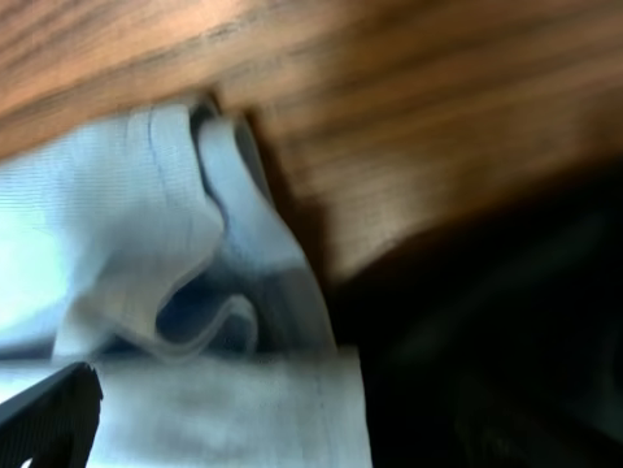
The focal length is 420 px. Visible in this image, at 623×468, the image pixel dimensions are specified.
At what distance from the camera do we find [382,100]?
89 mm

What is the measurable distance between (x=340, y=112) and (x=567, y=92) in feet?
0.15

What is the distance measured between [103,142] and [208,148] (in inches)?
0.95

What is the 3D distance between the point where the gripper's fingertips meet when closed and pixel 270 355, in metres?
0.007

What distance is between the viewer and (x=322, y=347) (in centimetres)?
10.0

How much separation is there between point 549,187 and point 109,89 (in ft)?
0.33

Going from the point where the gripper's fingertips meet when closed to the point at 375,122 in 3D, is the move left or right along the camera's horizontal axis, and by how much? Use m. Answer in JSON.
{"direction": "right", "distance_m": 0.021}

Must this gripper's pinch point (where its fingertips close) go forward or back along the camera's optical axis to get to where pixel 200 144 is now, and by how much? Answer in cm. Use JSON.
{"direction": "back", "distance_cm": 1.7}

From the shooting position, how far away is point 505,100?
0.09 metres

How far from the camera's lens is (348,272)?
0.369 ft

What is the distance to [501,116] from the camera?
0.09 meters

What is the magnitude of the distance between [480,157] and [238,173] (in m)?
0.05

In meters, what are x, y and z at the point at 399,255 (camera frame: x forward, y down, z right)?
(0.109, 0.005, 0.022)

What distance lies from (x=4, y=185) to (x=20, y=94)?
0.02m

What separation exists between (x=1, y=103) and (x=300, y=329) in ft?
0.28

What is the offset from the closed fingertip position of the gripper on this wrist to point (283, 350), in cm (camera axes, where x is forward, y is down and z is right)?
(0.5, -0.7, 0.1)

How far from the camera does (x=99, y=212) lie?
0.09m

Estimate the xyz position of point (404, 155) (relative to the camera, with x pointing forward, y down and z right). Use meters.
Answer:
(0.095, -0.017, 0.020)

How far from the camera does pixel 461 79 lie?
8.7 cm

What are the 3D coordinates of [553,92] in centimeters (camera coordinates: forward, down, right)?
(8.8, -2.8, 4.8)

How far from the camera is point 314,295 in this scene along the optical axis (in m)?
0.10

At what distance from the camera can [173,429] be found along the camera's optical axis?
0.10 metres
